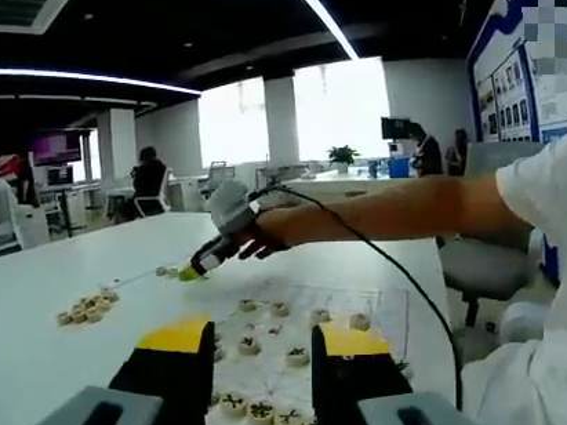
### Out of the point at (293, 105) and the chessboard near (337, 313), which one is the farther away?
the point at (293, 105)

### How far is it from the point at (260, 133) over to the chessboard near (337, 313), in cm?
approx. 541.3 cm

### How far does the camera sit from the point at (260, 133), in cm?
approx. 552.0 cm

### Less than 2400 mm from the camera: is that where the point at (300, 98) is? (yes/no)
no

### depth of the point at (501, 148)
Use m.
approx. 1.171 m

